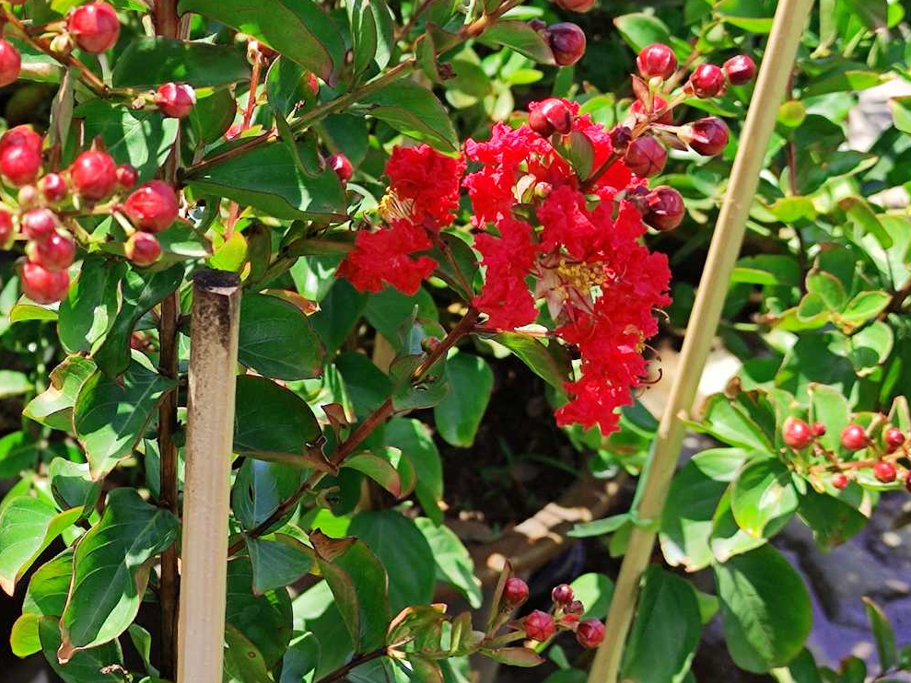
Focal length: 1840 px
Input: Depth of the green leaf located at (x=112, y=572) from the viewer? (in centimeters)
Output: 44 centimetres
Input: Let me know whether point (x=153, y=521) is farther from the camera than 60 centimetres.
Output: no
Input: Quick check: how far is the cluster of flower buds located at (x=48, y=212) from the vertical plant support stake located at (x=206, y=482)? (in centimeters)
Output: 8 centimetres
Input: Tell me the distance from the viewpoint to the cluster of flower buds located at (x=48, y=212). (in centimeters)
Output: 35 centimetres
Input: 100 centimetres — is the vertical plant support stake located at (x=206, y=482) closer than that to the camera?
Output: yes
